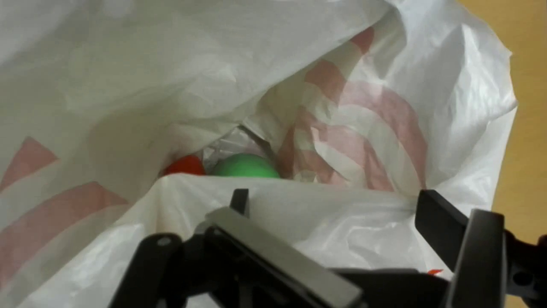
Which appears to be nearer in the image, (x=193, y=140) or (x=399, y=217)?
(x=399, y=217)

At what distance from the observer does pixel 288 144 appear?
315mm

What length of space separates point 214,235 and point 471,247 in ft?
0.272

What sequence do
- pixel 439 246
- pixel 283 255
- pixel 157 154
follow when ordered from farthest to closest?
pixel 157 154 → pixel 439 246 → pixel 283 255

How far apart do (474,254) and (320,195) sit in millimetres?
78

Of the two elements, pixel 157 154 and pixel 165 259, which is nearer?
pixel 165 259

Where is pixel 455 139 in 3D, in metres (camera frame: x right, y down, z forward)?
(0.100, -0.009, 0.174)

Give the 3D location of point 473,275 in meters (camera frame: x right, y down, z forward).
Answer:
(0.053, 0.032, 0.084)

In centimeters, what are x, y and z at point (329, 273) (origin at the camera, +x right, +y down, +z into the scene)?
(1.4, 3.1, 8.3)

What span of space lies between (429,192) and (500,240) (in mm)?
52

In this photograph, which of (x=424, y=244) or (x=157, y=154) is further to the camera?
(x=157, y=154)

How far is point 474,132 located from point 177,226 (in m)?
0.168

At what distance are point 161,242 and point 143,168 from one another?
0.224 meters

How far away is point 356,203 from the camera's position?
0.162 meters

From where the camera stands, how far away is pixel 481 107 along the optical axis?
0.172 metres

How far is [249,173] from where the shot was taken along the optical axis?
0.304 m

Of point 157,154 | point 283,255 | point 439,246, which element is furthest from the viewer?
point 157,154

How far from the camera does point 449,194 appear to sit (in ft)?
0.555

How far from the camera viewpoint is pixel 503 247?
100 mm

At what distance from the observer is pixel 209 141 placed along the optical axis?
312mm

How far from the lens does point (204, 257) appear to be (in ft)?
0.351

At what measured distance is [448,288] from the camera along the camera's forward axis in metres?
0.086

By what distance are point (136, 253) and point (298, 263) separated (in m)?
0.049
